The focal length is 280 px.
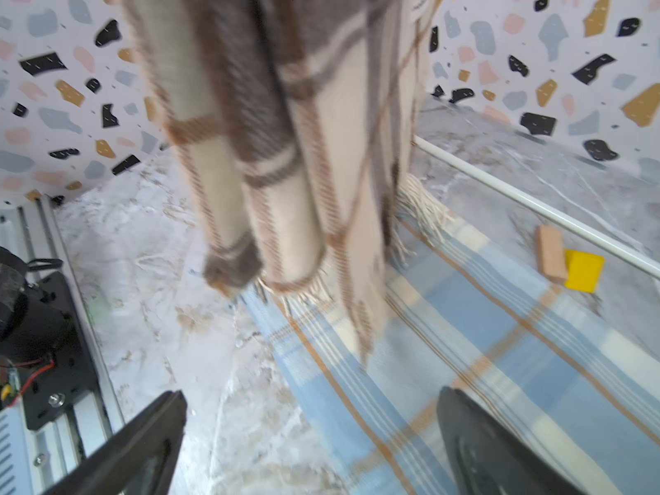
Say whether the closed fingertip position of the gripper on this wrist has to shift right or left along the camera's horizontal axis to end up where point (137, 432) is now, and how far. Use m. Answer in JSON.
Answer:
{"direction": "left", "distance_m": 0.046}

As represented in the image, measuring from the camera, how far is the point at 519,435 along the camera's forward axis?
0.26 m

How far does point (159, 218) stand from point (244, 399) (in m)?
0.32

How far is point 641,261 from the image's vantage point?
345 millimetres

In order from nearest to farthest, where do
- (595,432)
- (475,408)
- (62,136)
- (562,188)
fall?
(475,408), (595,432), (562,188), (62,136)

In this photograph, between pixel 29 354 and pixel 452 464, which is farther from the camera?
pixel 29 354

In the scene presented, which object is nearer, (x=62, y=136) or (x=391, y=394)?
(x=391, y=394)

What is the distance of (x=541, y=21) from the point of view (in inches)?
17.54

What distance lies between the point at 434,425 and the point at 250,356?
0.658 ft

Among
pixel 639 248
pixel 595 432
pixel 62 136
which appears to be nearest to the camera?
pixel 595 432

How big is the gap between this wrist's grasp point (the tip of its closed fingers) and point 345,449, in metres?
0.21

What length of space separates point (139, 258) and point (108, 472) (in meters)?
0.42

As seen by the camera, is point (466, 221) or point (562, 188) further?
point (562, 188)

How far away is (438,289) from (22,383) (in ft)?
1.62

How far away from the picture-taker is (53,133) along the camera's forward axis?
0.46m

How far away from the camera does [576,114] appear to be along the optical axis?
0.48 meters

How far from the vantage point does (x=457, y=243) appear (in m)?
0.37

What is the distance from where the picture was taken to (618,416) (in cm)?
26.3

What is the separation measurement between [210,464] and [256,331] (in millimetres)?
127

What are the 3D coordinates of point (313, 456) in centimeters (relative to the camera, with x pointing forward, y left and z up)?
(26.9, 1.7, -18.8)

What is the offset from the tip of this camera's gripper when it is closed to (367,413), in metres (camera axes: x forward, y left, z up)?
(0.179, -0.041, -0.101)

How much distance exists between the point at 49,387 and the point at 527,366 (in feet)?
1.69

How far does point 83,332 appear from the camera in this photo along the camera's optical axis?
13.53 inches

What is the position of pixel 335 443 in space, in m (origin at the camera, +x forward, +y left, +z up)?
(0.266, -0.004, -0.174)

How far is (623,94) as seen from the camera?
42.8cm

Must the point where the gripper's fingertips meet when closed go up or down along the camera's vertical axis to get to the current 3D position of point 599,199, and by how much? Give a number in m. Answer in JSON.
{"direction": "up", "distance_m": 0.116}

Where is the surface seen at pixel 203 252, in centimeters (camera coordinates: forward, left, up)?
(40.5, 19.1, -0.6)
